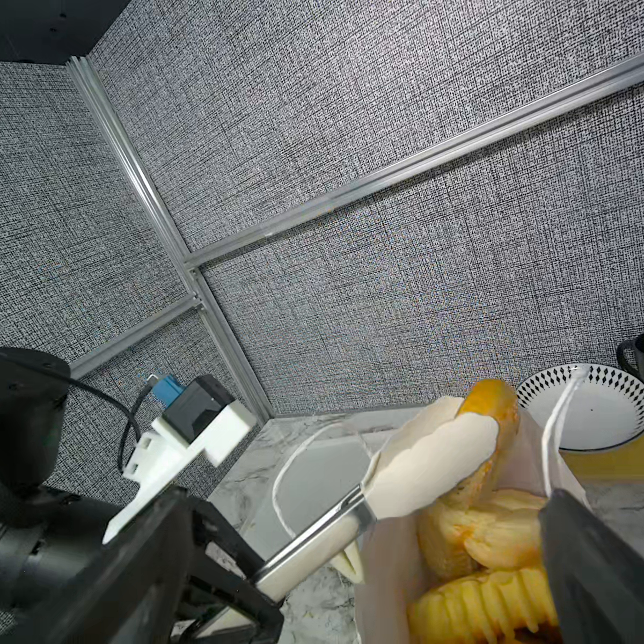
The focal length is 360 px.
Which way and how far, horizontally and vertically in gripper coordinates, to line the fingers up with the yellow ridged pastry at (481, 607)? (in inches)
3.4 right / 8.3 down
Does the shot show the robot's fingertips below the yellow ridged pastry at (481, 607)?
no
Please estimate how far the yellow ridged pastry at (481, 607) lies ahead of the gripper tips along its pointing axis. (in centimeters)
8.4
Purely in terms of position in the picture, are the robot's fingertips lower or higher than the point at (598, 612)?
higher
